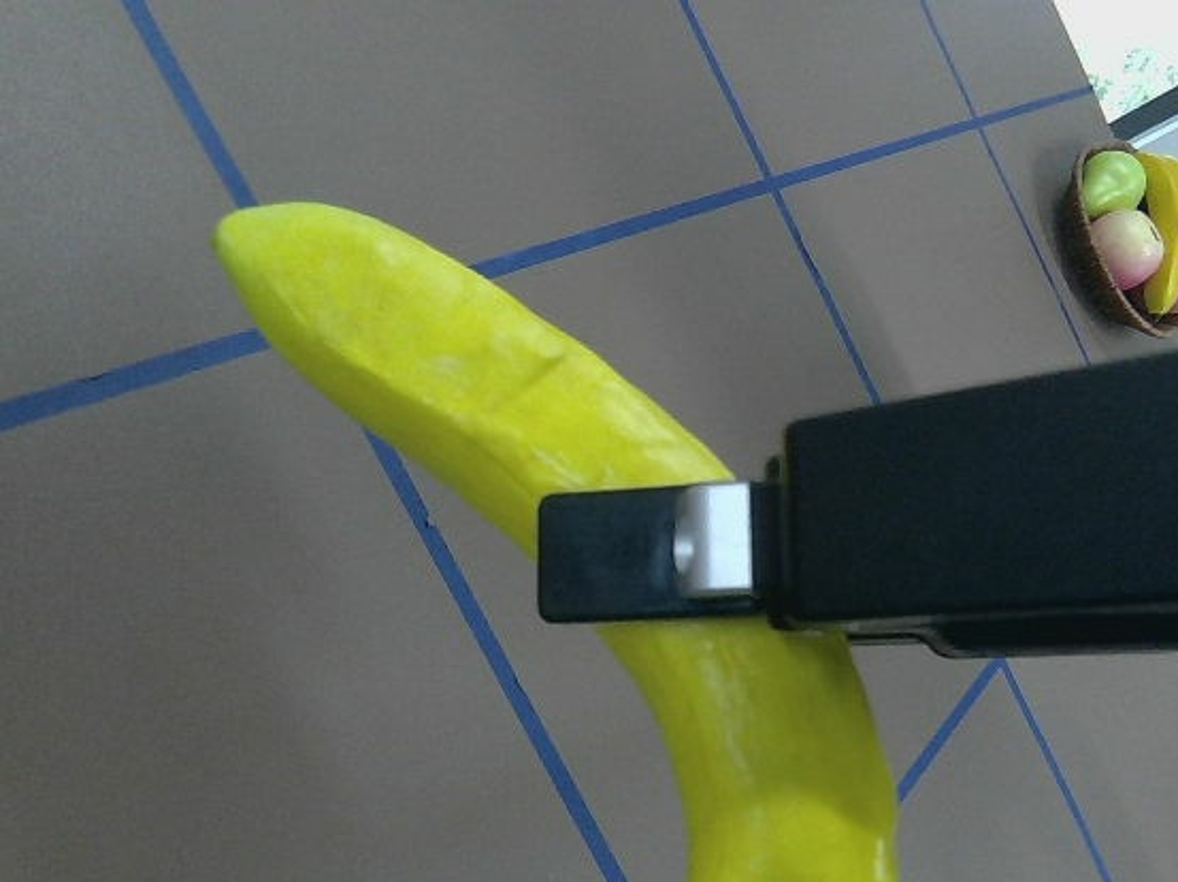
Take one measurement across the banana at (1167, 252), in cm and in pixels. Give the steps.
Actual span ≈ 17.2 cm
Endpoints: (1164, 158), (1169, 311)
Span in pixels = √((1169 - 1164)² + (311 - 158)²) = 153 px
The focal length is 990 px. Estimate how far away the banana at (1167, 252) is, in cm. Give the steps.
Depth = focal length × actual span / span in pixels = 990 × 17.2 / 153 = 111.3 cm
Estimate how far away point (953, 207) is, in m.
0.919
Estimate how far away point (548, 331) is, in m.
0.193
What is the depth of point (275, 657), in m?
0.395
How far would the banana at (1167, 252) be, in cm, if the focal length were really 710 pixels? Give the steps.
Depth = focal length × actual span / span in pixels = 710 × 17.2 / 153 = 79.8 cm
